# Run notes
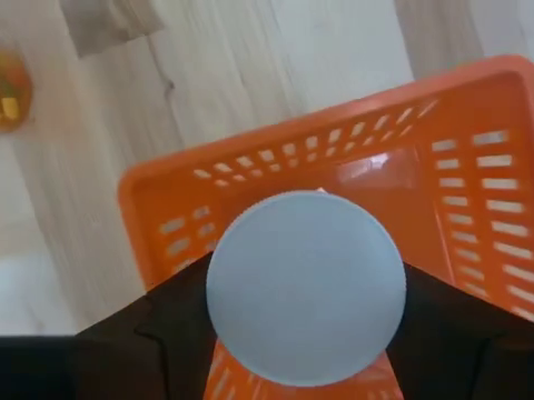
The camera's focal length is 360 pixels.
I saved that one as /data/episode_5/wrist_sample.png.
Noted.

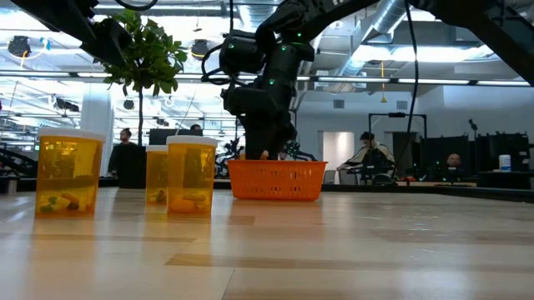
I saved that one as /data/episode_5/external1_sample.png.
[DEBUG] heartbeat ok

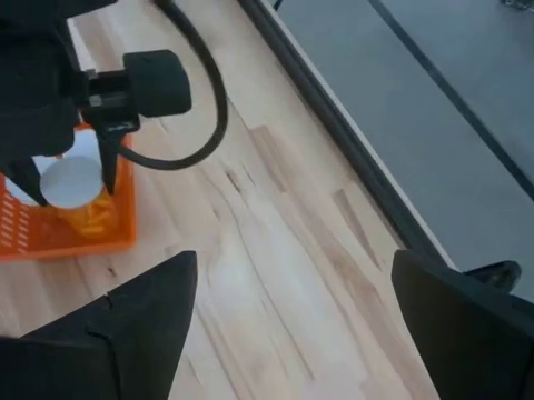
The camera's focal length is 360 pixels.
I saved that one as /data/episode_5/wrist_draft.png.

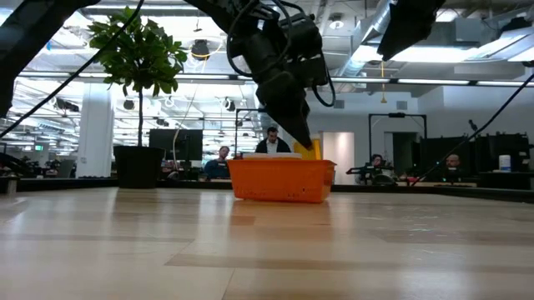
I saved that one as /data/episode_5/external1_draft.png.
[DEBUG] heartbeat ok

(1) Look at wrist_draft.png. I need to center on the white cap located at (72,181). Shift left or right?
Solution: left
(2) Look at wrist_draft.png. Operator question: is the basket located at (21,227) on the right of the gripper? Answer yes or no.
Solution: no
